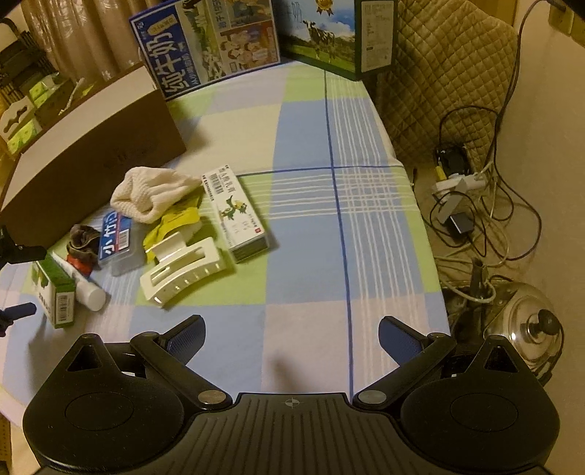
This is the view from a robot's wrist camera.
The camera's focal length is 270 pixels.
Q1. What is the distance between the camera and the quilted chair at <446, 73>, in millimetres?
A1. 497 millimeters

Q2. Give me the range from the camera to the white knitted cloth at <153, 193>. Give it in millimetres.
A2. 273 millimeters

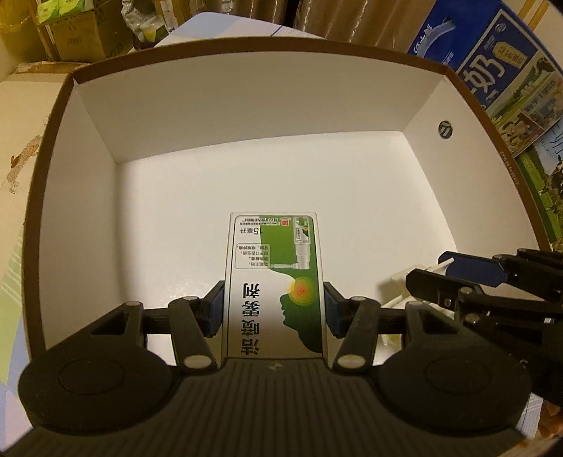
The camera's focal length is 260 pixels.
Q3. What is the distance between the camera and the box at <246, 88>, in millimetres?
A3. 185 millimeters

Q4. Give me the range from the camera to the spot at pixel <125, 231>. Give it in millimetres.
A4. 198 millimeters

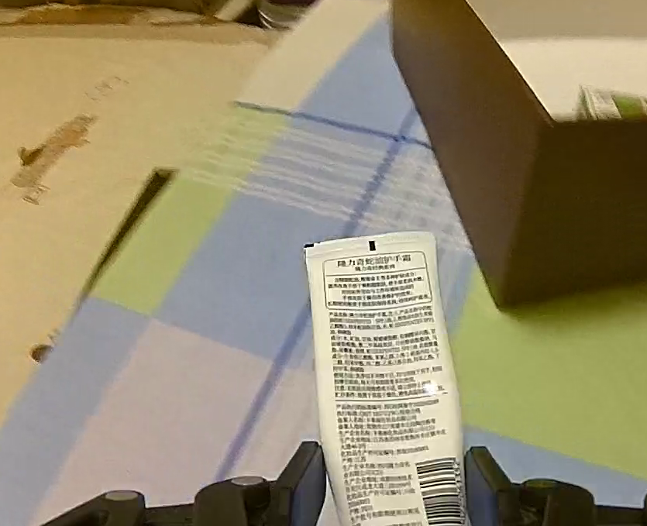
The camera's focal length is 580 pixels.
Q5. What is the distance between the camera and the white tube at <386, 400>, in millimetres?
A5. 155 millimeters

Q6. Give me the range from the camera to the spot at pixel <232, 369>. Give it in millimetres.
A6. 266 millimeters

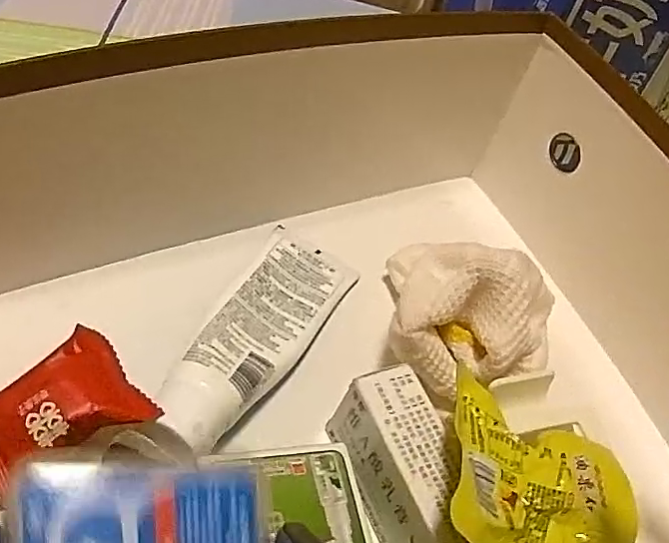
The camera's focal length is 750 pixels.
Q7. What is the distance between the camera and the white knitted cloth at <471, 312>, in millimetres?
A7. 305 millimeters

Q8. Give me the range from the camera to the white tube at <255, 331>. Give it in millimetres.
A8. 301 millimeters

